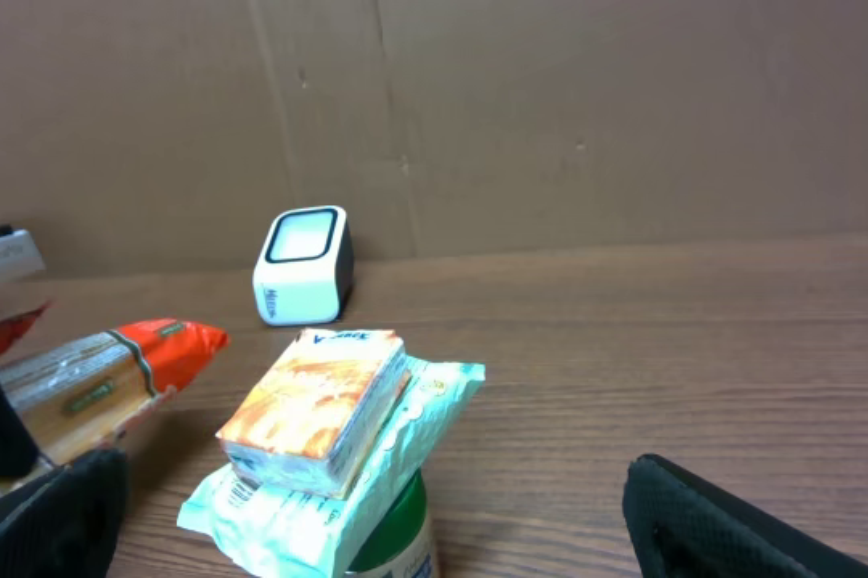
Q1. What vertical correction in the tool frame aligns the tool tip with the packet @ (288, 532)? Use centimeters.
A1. Down 8.7 cm.

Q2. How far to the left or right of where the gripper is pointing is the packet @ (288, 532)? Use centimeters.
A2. Left 3.3 cm.

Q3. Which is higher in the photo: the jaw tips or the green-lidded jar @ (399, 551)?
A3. The jaw tips.

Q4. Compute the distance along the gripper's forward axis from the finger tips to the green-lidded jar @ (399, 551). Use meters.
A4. 0.078 m.

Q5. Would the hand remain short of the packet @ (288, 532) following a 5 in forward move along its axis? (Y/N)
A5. N.

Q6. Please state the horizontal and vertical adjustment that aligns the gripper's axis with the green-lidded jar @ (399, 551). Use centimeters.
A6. Right 0.8 cm, down 11.8 cm.

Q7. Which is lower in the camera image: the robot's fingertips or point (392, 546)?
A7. Point (392, 546).

